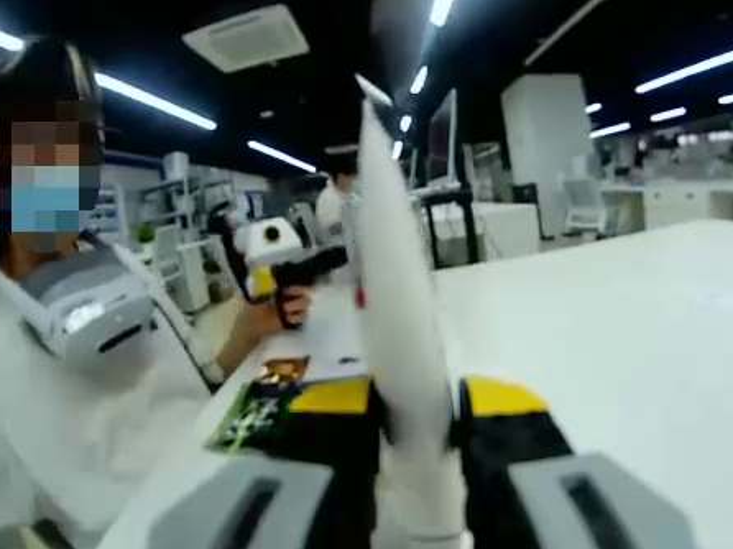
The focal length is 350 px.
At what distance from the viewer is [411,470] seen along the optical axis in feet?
0.337

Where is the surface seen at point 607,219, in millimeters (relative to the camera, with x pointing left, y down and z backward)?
(-2236, -463, -2623)

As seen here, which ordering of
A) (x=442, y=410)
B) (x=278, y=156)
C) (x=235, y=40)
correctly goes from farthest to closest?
(x=278, y=156) > (x=235, y=40) > (x=442, y=410)

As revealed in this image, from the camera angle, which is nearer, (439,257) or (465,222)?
(465,222)

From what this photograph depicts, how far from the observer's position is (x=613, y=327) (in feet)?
0.959

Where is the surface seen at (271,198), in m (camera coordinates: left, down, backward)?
(1.649, -1.267, -5.682)

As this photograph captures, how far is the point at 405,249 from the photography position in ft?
0.317

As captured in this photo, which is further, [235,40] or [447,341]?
[235,40]

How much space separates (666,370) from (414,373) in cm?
24.7

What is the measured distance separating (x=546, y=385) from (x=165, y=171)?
6.040 m

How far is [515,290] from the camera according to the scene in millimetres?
503

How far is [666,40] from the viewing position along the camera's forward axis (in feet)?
7.318

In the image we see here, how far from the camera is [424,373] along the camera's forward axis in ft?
0.326

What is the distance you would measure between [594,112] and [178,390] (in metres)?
6.001

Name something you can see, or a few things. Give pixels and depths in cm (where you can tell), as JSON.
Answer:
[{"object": "table", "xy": [717, 367]}, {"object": "white tube", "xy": [393, 285], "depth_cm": 9.6}]

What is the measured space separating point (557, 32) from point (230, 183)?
5.319 metres

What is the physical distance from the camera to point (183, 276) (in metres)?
3.445

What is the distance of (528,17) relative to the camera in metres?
2.498
